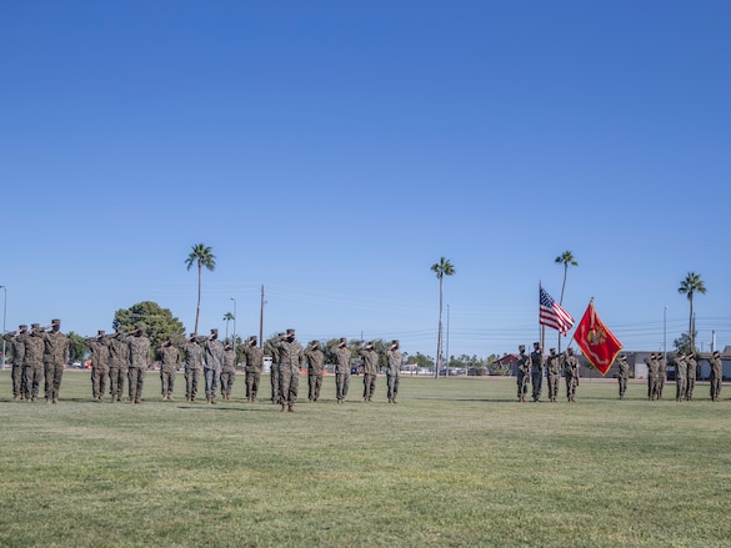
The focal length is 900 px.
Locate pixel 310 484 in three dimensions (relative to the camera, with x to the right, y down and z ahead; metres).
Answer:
(-0.59, 2.26, 9.62)

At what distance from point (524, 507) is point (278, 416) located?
12.2 m

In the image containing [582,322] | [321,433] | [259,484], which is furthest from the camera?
[582,322]

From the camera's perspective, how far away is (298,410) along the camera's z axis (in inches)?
895

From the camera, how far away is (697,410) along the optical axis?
2678cm

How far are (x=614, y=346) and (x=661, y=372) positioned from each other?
170 inches

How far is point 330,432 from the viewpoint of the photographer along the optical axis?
52.0ft

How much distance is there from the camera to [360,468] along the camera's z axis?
1092cm

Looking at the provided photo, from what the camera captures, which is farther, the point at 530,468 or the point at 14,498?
the point at 530,468

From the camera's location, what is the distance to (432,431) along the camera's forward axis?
1653 cm

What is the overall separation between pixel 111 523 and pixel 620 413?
61.5ft

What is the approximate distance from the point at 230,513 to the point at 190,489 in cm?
133

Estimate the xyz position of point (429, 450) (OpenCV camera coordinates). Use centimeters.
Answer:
(93, 258, 1310)

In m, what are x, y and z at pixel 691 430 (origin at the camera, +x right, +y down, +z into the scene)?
(6.65, 3.18, 18.07)

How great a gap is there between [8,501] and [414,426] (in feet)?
33.5

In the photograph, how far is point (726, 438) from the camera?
16.0 m

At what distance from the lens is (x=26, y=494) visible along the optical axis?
879 centimetres

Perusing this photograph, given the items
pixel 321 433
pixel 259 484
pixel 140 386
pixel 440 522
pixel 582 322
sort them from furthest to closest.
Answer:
pixel 582 322 → pixel 140 386 → pixel 321 433 → pixel 259 484 → pixel 440 522

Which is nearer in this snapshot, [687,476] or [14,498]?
[14,498]

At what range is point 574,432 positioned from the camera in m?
16.9

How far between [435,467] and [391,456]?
123cm

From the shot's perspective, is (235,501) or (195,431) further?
(195,431)

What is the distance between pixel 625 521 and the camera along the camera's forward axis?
312 inches
